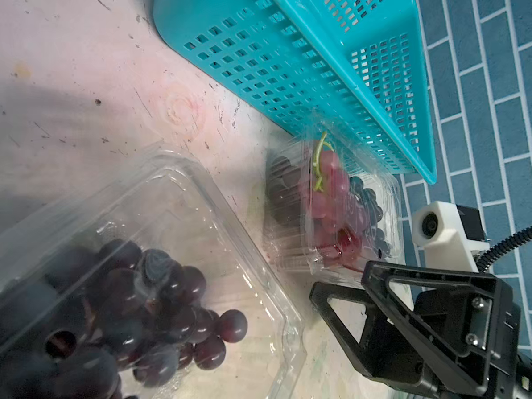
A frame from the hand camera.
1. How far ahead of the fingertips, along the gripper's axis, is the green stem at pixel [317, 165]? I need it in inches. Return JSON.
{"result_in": 6.6}
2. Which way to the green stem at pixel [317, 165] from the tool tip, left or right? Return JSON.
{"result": "right"}
